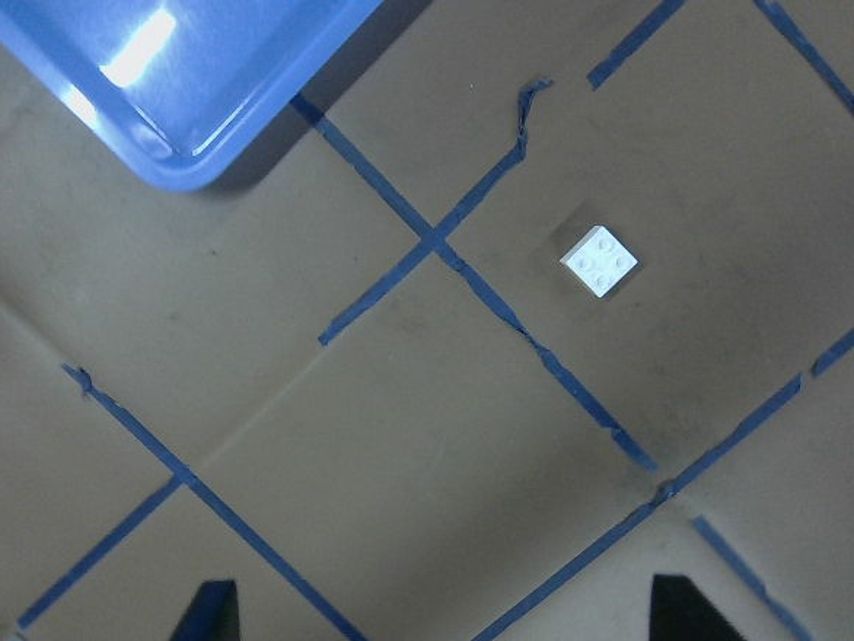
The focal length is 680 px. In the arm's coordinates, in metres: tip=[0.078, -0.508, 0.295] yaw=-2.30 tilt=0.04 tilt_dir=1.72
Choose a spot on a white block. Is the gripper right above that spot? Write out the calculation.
White block: pixel (599, 261)
Spot straight below the gripper: (420, 372)
Offset right in the picture: about 0.110 m
Offset up in the picture: about 0.073 m
Picture right, in the arm's axes = (cos(yaw), sin(yaw)) = (cos(-2.30), sin(-2.30)) = (-0.666, -0.746)
Picture up, in the arm's axes = (-sin(yaw), cos(yaw)) = (0.746, -0.666)
Move = offset right * picture right + offset up * picture up = 0.110 * (-0.666, -0.746) + 0.073 * (0.746, -0.666) = (-0.019, -0.131) m
Target = tip + move = (0.078, -0.508) + (-0.019, -0.131) = (0.059, -0.639) m
Length of the move = sqrt((-0.019)^2 + (-0.131)^2) = 0.132 m
Lined up (within 0.02 m)? 0.132 >= 0.02, so no
